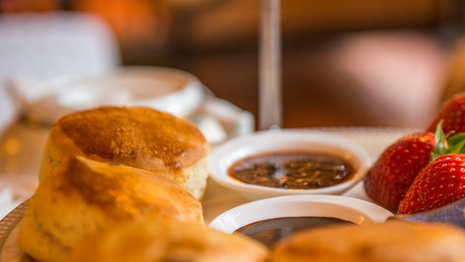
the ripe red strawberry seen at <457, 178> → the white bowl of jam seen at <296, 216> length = 64 mm
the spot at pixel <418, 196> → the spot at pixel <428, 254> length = 89 mm
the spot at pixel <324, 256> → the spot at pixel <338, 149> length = 186 mm
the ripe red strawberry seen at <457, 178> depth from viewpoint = 356 mm
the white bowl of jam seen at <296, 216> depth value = 383 mm
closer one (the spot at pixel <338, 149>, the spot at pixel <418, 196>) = the spot at pixel <418, 196>
